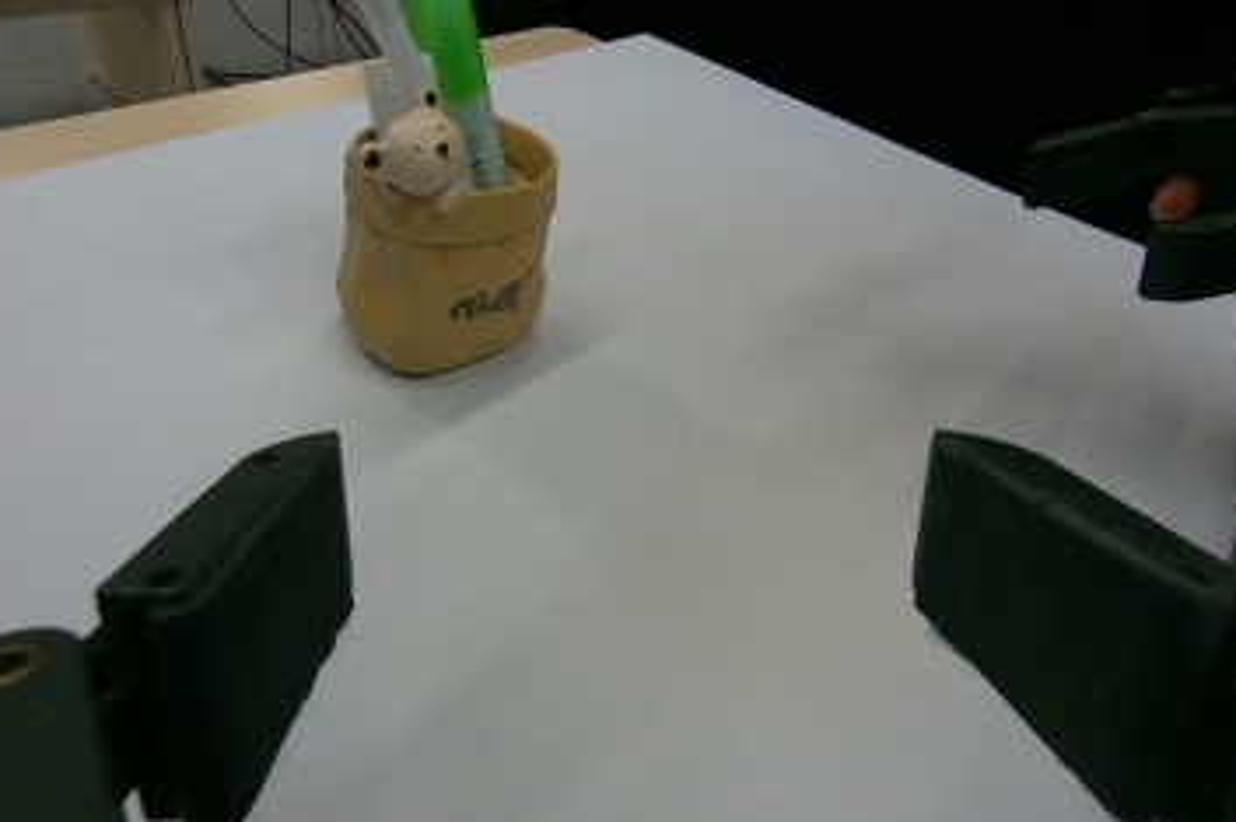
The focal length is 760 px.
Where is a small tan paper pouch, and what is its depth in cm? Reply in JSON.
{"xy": [442, 281], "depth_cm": 26.9}
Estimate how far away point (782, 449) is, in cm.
30.2
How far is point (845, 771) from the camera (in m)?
0.21
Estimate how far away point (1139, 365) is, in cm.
39.1
